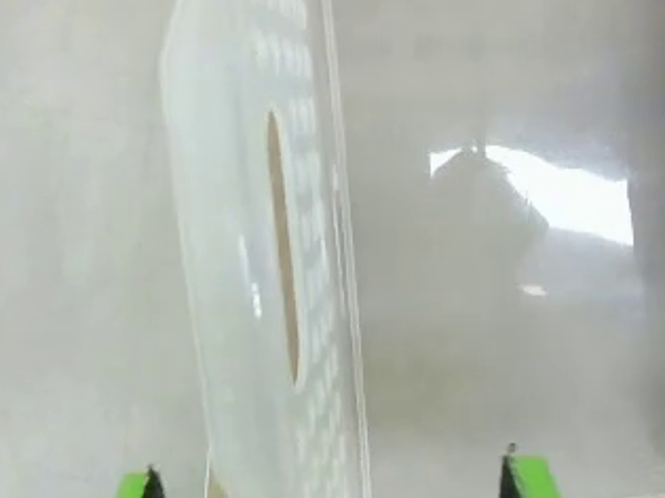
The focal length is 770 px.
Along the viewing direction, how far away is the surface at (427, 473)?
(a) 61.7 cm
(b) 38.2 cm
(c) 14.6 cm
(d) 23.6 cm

(d) 23.6 cm

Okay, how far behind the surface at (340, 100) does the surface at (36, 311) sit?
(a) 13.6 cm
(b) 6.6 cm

(a) 13.6 cm

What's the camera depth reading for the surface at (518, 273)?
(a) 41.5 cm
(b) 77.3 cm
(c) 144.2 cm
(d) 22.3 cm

(d) 22.3 cm

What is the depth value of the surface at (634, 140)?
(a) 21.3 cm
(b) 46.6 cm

(a) 21.3 cm

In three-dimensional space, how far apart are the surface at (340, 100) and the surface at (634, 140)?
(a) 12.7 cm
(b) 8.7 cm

(b) 8.7 cm

